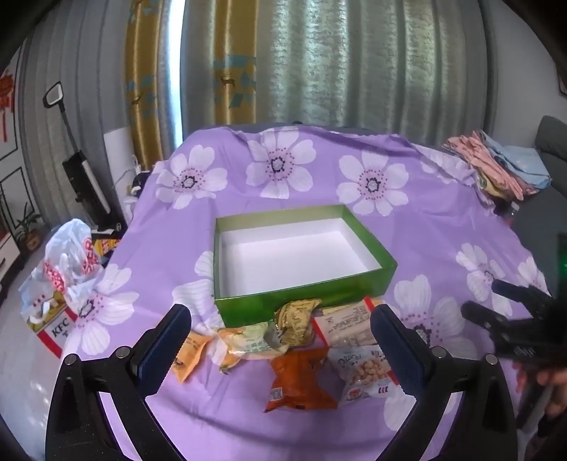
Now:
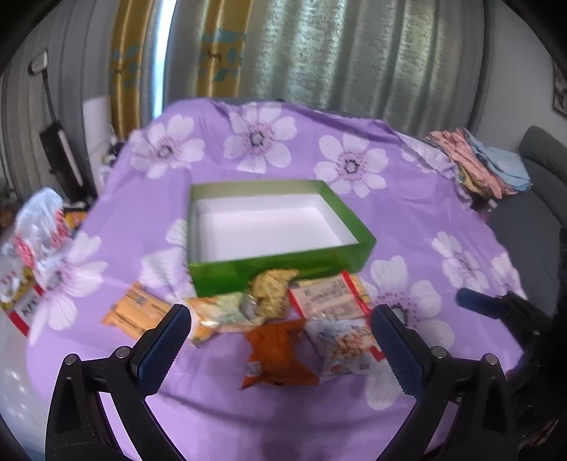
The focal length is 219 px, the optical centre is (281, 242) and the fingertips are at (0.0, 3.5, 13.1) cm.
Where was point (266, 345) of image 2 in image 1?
[289, 371]
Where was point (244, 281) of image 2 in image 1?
[270, 312]
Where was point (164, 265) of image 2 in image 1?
[194, 296]
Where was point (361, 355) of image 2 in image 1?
[380, 379]
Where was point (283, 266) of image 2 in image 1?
[306, 296]
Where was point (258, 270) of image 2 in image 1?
[283, 302]
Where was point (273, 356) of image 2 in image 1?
[294, 382]
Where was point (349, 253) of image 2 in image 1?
[371, 278]
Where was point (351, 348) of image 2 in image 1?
[370, 373]
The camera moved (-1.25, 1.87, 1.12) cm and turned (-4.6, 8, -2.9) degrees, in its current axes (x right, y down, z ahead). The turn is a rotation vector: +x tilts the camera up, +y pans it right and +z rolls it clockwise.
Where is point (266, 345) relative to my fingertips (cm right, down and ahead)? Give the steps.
In image 1: (289, 371)
Lens distortion: noticeable, but triangulation still works here
Without the rotation = (289, 371) rotated by (4.6, -8, 2.9) degrees = (253, 349)
Shift in x = 253 - 266 = -13 px
Pixels from centre = 253 - 281 = -28 px
Depth = (focal length × move right - pixels from centre × move ahead) / shift = (219 × (-1.25) - (-28) × 1.12) / (-13) = (-273.75 - (-31.36)) / (-13) = -242.39 / (-13) = 18.6 cm
Right of the camera ≈ -1.4 cm
Down from the camera ≈ 9.5 cm
From the fingertips = (right, down, depth) - fingertips = (-1.4, 9.5, 18.6) - (0.0, 3.5, 13.1) = (-1.4, 6.0, 5.5) cm
Between the fingers? no
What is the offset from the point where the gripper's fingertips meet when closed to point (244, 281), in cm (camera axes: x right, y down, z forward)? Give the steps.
In image 1: (270, 312)
Lens distortion: too large to triangulate
Depth by eye ≈ 27.6 cm
Right of the camera ≈ -4.8 cm
Down from the camera ≈ 5.0 cm
From the fingertips = (right, down, depth) - fingertips = (-4.8, 5.0, 27.6) - (0.0, 3.5, 13.1) = (-4.8, 1.5, 14.5) cm
Between the fingers? no
